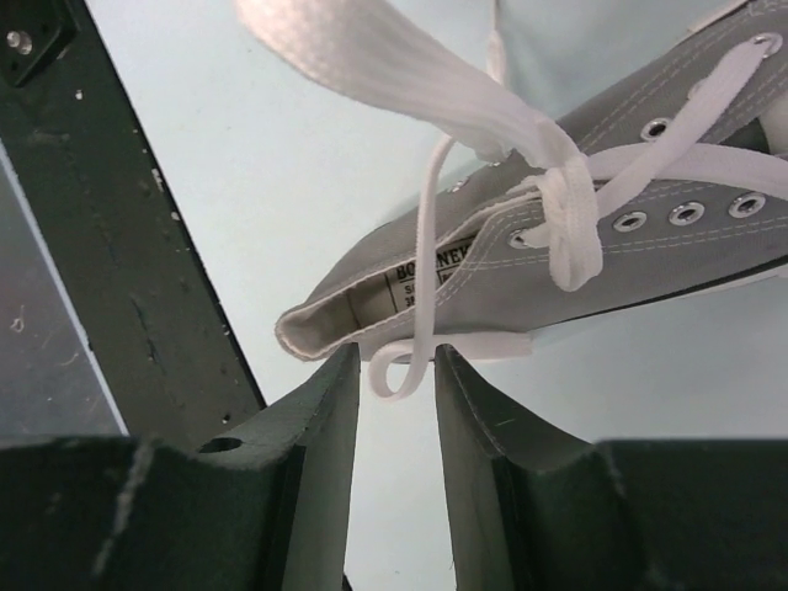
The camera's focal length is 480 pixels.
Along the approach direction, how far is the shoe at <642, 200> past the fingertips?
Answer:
Around 2.8 centimetres forward.
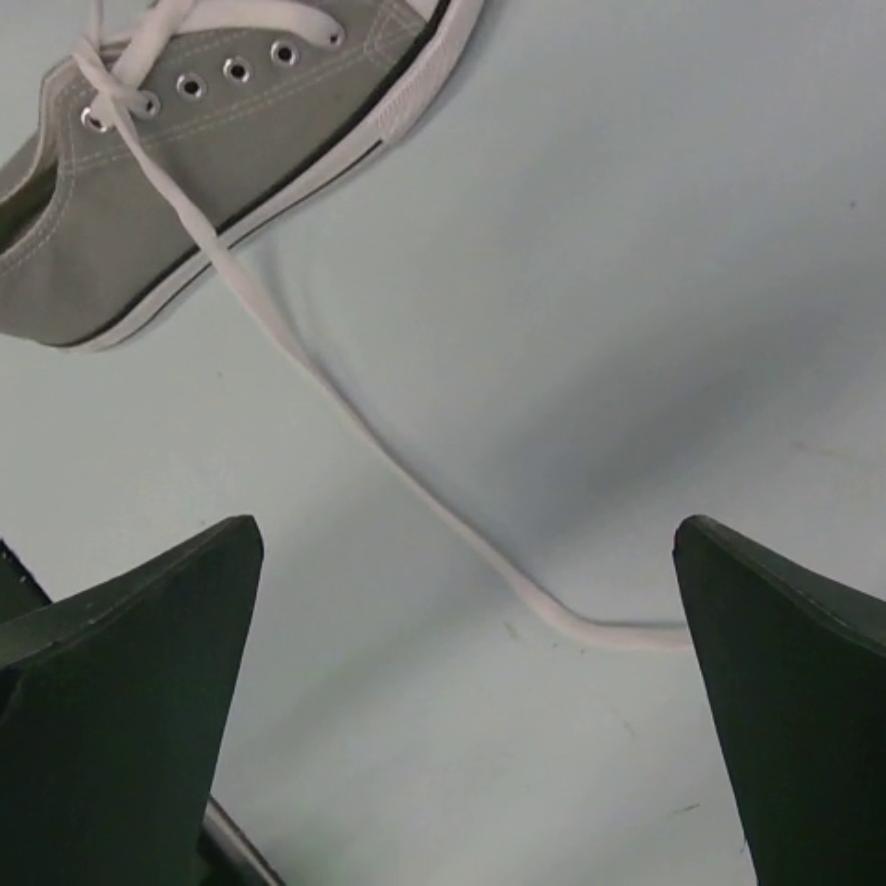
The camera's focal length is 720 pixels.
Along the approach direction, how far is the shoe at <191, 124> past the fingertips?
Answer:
Around 16.1 centimetres forward.
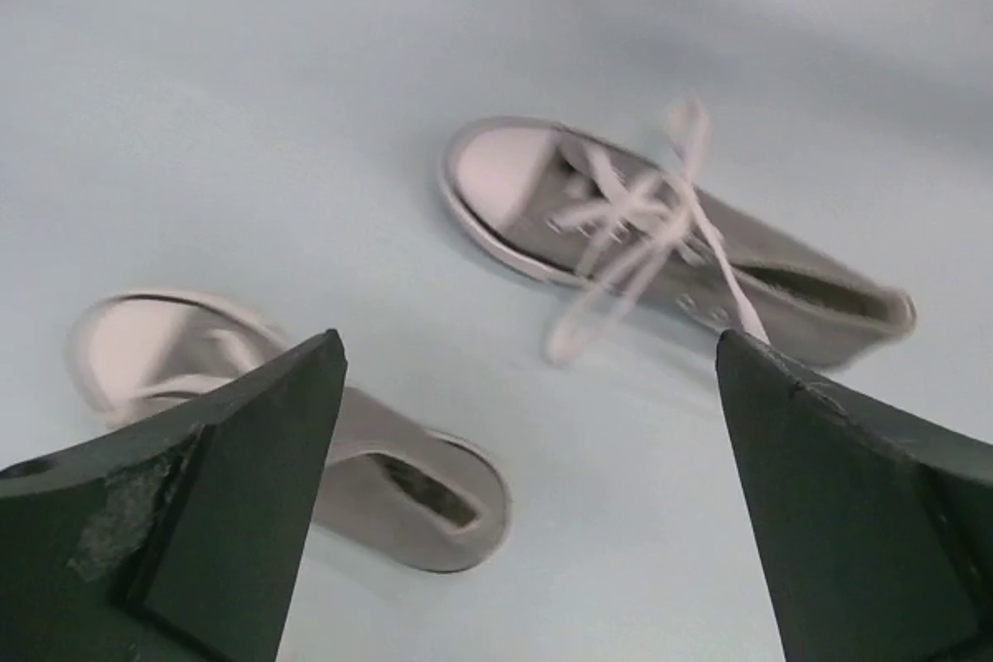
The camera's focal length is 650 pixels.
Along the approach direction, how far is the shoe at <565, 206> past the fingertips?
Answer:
Around 16.7 centimetres forward.
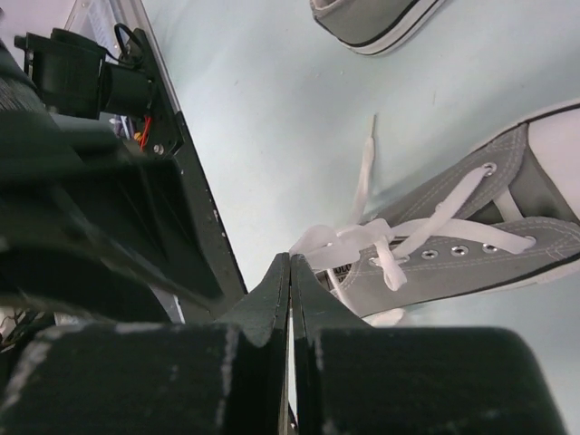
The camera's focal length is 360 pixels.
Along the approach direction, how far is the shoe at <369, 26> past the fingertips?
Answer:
Around 17.9 centimetres forward.
